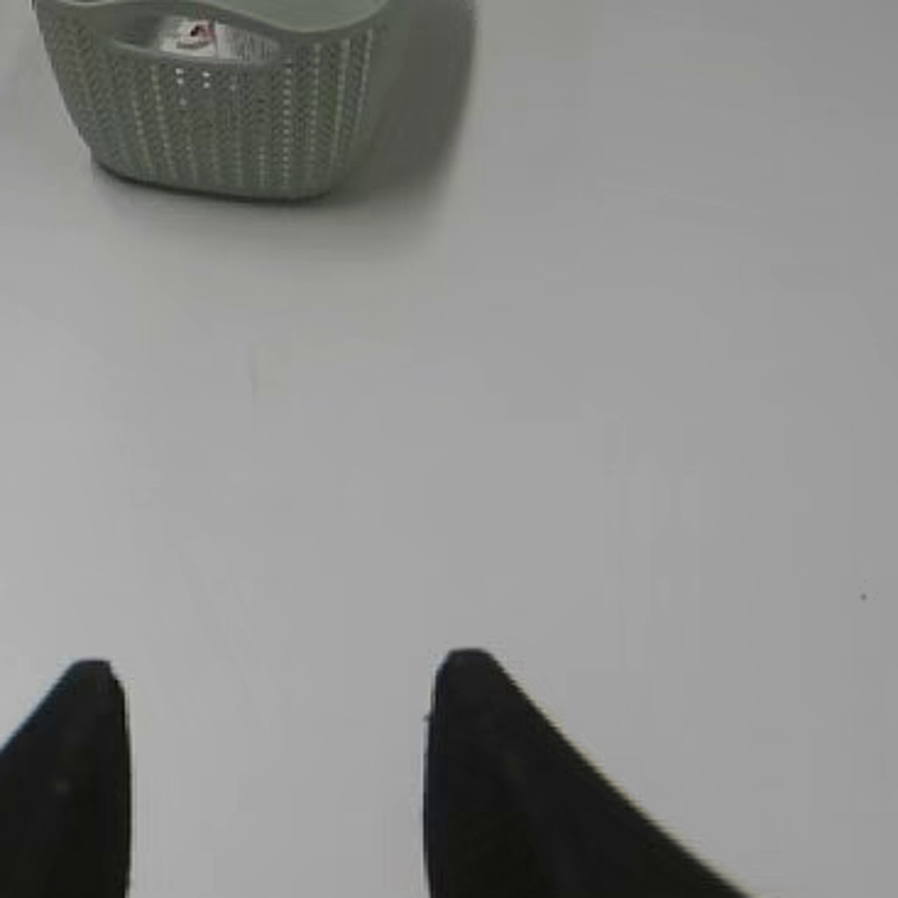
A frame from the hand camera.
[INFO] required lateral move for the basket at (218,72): Left.
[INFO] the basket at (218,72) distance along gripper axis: 38 centimetres.
